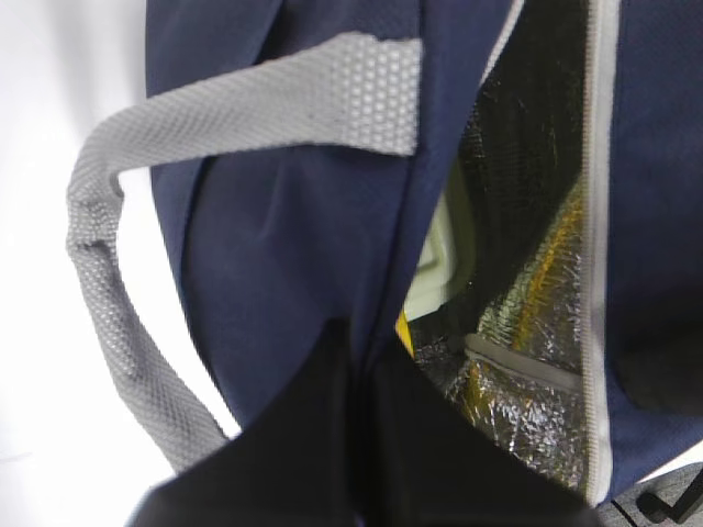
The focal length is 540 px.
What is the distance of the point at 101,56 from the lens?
0.979 ft

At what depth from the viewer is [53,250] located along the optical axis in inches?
12.18

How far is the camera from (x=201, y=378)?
0.336 m

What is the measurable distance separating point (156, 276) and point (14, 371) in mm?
96

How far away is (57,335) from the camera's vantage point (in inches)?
12.45

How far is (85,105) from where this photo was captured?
0.301 metres

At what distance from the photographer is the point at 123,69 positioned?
0.301m

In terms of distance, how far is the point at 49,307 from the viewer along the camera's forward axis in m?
0.313

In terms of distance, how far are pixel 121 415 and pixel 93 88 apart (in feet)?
0.629

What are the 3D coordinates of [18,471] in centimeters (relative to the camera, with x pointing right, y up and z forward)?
(-19.8, -13.4, 32.3)

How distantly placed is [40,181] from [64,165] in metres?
0.016

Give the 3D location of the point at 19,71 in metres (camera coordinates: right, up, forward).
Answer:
(-0.178, 0.093, 0.292)

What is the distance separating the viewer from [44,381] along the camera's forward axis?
31.8 cm

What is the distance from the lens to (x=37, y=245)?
30.7 centimetres

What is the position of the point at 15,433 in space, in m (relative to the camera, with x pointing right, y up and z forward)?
(-0.197, -0.110, 0.319)
